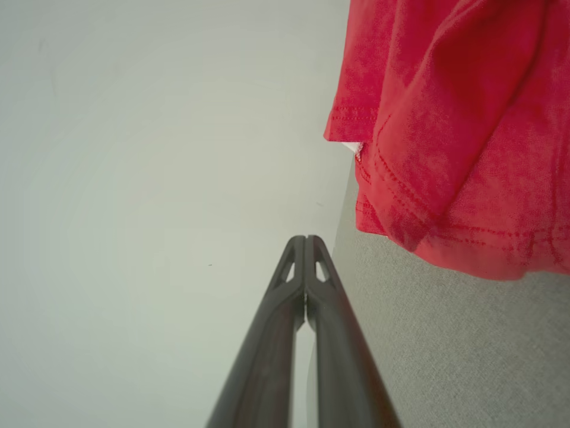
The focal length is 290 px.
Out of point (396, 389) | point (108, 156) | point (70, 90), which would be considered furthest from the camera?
point (108, 156)

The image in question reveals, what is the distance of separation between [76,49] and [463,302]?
65.1 centimetres

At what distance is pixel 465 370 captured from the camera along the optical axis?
0.166 m

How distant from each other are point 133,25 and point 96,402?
1.038m

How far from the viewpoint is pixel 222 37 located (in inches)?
19.23

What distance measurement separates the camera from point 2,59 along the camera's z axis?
1.655 ft

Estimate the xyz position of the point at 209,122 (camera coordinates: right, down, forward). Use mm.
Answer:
(-139, -170, 558)

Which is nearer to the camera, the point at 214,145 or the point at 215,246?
the point at 214,145

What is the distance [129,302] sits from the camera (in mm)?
771

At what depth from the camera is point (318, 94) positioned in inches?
20.63

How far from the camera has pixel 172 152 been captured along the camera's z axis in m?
0.588

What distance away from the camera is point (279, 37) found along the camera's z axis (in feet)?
1.587

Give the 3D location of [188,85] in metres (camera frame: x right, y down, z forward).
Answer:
(-0.168, -0.225, 0.528)

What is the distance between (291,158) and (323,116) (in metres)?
0.102

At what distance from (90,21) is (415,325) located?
63.1 centimetres

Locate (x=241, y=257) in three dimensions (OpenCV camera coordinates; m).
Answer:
(-0.101, 0.103, 0.707)

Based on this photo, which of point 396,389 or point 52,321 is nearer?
point 396,389

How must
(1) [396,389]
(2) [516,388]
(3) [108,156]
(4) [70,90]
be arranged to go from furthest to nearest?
(3) [108,156]
(4) [70,90]
(1) [396,389]
(2) [516,388]

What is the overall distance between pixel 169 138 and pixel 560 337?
0.605m

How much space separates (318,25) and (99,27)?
355 mm

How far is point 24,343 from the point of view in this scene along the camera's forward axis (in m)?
0.779

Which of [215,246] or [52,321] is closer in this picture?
[215,246]

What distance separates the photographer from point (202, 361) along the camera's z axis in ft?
2.885
